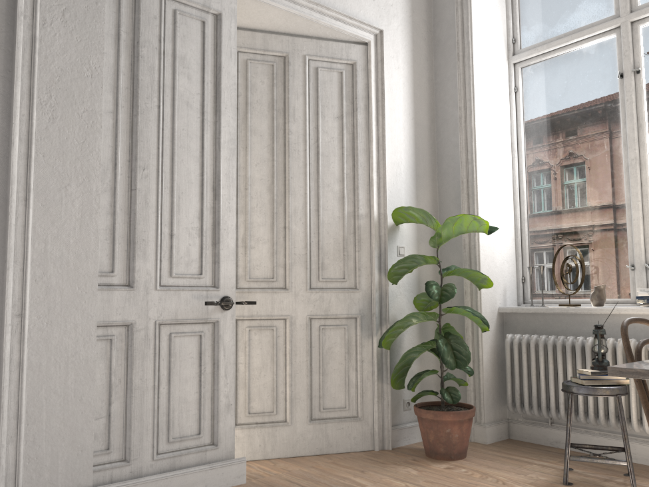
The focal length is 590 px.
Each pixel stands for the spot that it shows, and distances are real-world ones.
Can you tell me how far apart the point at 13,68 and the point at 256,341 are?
206 cm

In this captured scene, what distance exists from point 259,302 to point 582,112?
8.74ft

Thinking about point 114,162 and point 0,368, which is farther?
point 114,162

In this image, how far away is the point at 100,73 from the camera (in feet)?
9.59

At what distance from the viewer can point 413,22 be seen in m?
4.54

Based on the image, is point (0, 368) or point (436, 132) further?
point (436, 132)

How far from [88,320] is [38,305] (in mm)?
236

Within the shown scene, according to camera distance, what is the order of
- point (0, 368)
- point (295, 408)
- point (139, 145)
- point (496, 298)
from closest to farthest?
1. point (0, 368)
2. point (139, 145)
3. point (295, 408)
4. point (496, 298)

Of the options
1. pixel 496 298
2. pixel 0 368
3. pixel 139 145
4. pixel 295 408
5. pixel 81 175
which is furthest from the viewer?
pixel 496 298

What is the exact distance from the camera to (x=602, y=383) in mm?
3240

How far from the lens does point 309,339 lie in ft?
12.7

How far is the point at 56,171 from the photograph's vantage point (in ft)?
9.02

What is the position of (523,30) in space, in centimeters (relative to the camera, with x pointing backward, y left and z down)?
(-465, -156, -167)

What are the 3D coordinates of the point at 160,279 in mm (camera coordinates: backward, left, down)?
(-3079, 861, 188)

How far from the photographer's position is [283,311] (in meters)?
3.84

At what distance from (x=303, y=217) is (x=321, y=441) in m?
1.47

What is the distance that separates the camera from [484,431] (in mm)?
4098

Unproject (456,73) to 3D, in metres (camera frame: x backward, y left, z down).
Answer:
(-4.49, -1.00, -1.28)

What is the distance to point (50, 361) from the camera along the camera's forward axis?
8.75ft

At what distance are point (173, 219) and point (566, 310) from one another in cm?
260

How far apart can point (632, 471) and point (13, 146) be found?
3.41m

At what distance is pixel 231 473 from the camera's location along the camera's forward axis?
125 inches

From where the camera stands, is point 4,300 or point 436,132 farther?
point 436,132
